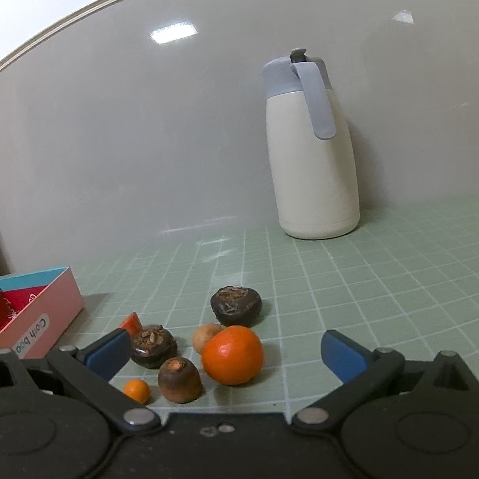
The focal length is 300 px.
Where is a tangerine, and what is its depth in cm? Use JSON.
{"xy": [233, 355], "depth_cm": 18.0}
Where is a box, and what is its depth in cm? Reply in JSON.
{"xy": [24, 312], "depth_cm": 24.3}
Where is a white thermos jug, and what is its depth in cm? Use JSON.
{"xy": [312, 160], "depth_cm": 36.3}
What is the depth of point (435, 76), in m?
0.385
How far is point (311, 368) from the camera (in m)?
0.195
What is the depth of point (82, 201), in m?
0.575
